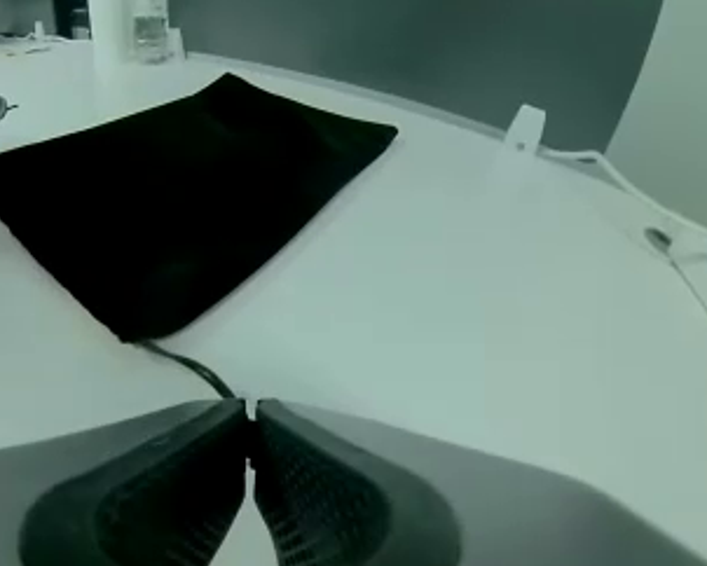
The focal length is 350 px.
Judging by eye, the bag at pixel (179, 197) is 233 mm from the camera.
The depth of the thin black drawstring at pixel (195, 370) is 156 mm.
Seen from the camera, pixel (450, 43) lies at a depth of 386 mm.
